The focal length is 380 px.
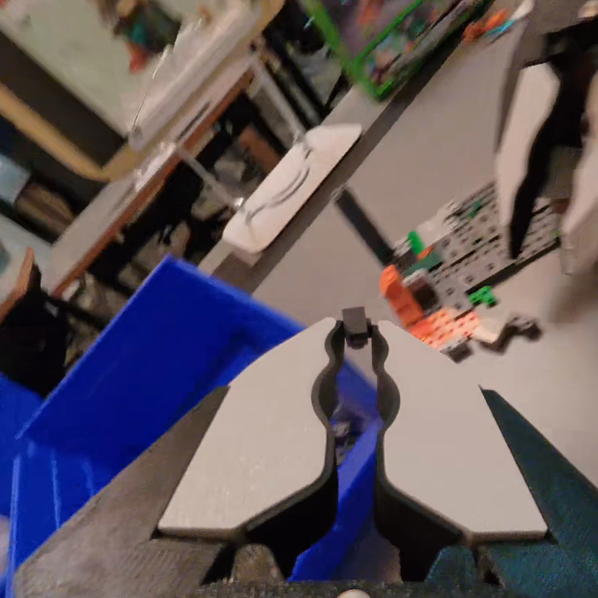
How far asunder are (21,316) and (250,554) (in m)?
1.870

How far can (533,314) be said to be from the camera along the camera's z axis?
0.710 feet

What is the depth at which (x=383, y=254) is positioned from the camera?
332mm

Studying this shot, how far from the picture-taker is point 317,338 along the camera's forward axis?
0.372 feet

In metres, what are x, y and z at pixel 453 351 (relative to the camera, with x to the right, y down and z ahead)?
(0.101, 0.035, 0.232)

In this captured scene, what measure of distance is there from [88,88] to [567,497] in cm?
55.3

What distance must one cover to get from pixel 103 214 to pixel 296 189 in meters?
1.494

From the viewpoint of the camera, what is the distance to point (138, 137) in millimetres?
480

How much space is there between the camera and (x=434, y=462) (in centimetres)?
6.8

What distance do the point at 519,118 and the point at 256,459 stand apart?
21.3 centimetres

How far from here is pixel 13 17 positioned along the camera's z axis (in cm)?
47.1

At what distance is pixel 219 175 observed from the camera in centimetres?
368.5

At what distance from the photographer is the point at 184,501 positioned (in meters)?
0.066

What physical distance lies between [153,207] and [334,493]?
2.015 meters

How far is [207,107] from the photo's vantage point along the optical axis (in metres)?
1.711

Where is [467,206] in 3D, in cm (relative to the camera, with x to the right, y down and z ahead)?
(14.1, -7.4, 30.8)

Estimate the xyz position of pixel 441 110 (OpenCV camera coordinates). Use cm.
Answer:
(16.3, -20.3, 43.6)
